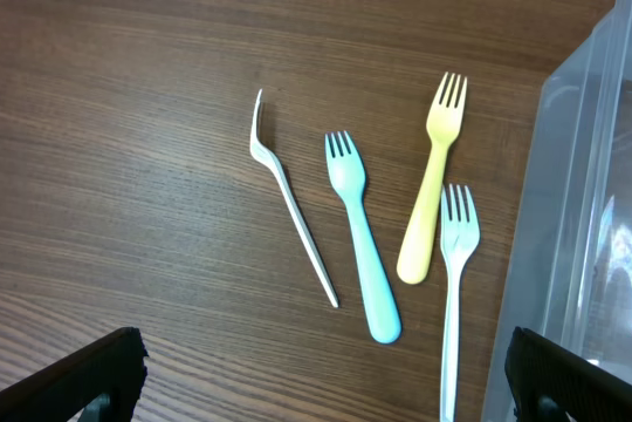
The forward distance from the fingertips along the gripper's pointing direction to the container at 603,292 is six inches.
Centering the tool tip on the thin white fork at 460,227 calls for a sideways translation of four inches to the right.
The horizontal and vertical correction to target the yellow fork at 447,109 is four inches to the right and one inch up.
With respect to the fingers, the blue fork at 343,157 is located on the right.
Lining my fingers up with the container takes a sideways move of eight inches to the right.
